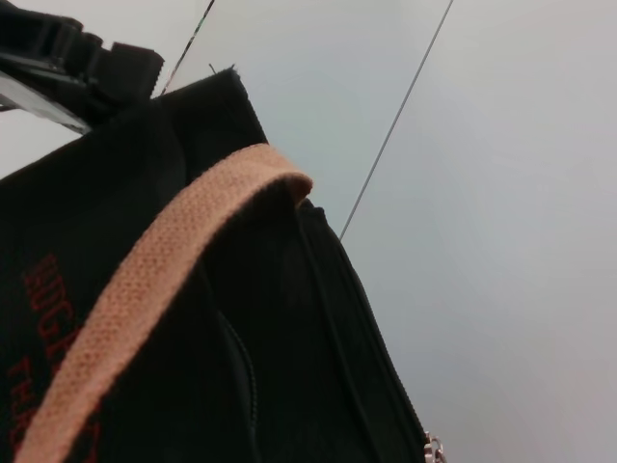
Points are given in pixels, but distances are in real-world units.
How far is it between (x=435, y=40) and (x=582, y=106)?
178mm

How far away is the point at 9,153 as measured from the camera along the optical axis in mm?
666

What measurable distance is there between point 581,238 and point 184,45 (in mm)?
576

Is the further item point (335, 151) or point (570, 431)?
point (335, 151)

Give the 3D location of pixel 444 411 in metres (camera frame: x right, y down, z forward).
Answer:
(0.107, 0.147, 0.486)

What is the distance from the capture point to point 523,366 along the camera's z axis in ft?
1.561

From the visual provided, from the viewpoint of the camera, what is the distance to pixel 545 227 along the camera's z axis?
0.516 metres

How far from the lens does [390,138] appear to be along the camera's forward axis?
2.024 feet

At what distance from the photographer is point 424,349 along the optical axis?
51.3 cm

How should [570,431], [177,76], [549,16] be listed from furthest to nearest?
[177,76]
[549,16]
[570,431]

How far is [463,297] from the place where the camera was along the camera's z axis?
51.9 cm

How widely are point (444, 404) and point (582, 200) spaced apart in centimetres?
21.3

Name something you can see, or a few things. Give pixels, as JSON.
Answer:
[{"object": "bag", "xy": [146, 367]}, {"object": "zipper", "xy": [375, 337]}]

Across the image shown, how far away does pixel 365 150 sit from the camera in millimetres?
622

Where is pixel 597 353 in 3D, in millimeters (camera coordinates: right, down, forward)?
(219, 94, 457)

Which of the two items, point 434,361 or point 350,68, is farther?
point 350,68

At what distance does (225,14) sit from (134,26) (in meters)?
0.123

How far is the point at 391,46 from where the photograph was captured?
66.5 cm
